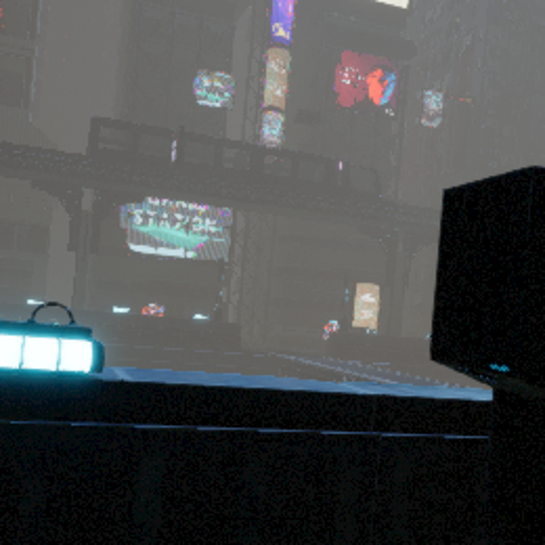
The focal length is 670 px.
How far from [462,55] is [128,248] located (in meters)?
41.0

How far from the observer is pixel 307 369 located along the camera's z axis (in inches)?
1719

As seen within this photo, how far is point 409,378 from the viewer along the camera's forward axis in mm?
36355

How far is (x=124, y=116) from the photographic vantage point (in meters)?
61.3

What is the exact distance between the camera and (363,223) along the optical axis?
183 feet

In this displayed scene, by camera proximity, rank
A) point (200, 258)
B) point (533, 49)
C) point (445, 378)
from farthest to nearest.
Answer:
point (533, 49)
point (200, 258)
point (445, 378)

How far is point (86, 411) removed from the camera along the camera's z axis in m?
5.47

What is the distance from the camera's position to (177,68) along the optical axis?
197 feet

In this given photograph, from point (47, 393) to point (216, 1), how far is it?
6144cm

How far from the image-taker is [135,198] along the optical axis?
165 feet

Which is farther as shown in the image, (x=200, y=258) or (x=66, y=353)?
(x=200, y=258)

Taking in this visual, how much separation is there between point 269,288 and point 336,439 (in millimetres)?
55453

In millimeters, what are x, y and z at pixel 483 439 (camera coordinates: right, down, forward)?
(2065, 1648, 6493)

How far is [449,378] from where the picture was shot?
54.3m

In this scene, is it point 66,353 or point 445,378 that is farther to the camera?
point 445,378

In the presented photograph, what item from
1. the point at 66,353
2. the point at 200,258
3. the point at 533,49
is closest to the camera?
the point at 66,353

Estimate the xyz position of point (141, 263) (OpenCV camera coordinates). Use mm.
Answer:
(-11167, -636, 57354)

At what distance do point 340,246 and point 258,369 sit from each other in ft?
65.1

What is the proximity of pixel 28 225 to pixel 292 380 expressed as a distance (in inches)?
2225

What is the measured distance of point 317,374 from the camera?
1660 inches

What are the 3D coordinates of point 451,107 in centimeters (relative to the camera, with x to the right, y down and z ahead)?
(1901, -1719, 7232)

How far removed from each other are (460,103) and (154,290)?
123 feet
